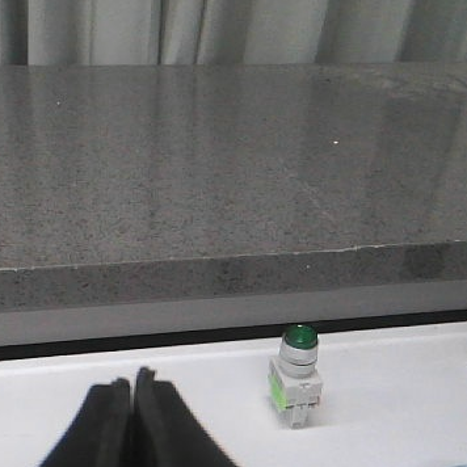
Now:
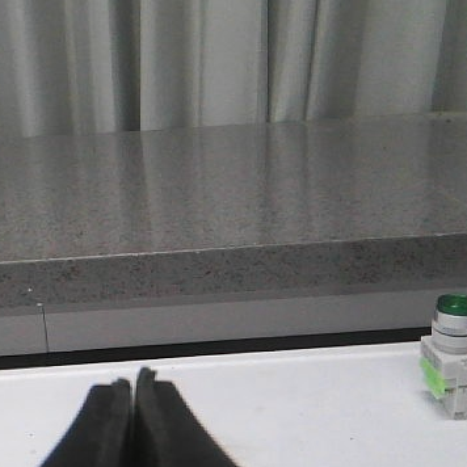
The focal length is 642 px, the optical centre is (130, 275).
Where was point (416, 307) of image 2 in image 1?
[270, 308]
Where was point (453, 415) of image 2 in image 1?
[291, 424]
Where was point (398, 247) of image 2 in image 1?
[259, 264]
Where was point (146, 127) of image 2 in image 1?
[34, 61]
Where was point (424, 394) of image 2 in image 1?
[268, 400]
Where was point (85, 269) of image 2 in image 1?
out of view
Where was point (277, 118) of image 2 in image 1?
[168, 60]
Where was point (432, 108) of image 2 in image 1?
[316, 58]
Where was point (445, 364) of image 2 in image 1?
[287, 387]
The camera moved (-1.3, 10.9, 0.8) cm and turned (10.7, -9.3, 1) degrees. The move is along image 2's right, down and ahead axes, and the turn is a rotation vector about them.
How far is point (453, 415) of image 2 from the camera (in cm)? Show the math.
In image 1: (291, 424)
Lens distortion: small
Corrected for the turn = (291, 424) rotated by (-10.7, 9.3, -1) degrees = (427, 567)
Parallax in y = 567 - 415 = 152 px
Pixels from centre = 567 - 275 = 292 px
Depth = (focal length × move down - pixels from centre × move ahead) / parallax = (642 × 10.9 - 292 × 0.8) / 152 = (6997.8 - 233.6) / 152 = 6764.2 / 152 = 44.5 cm
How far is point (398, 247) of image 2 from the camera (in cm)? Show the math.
In image 1: (259, 264)
Lens distortion: small
Corrected for the turn = (259, 264) rotated by (-10.7, 9.3, -1) degrees = (376, 384)
Parallax in y = 384 - 247 = 137 px
Pixels from centre = 384 - 275 = 109 px
Depth = (focal length × move down - pixels from centre × move ahead) / parallax = (642 × 10.9 - 109 × 0.8) / 137 = (6997.8 - 87.2) / 137 = 6910.6 / 137 = 50.4 cm
